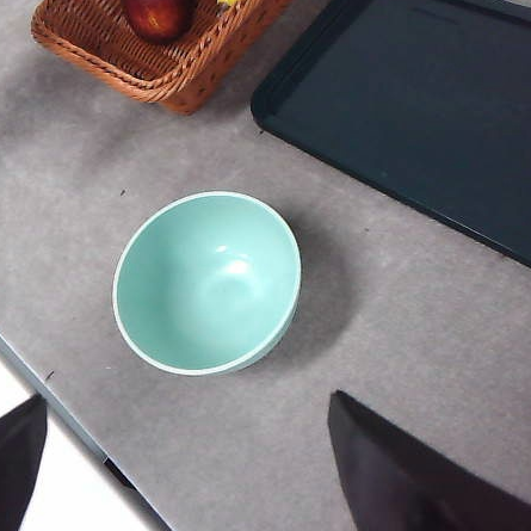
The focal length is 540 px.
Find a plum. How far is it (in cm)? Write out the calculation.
Pixel: (159, 14)
Edge pixels: (128, 20), (191, 20)
Apparent size = 191 - 128 = 63 px
True size: about 5.4 cm
Depth = focal length * true size / apparent size = 540 * 5.4 / 63 = 46.3 cm
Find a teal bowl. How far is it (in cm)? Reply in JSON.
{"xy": [209, 284], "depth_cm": 37.5}
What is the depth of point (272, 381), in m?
0.344
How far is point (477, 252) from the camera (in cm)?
32.7
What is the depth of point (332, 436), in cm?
12.0
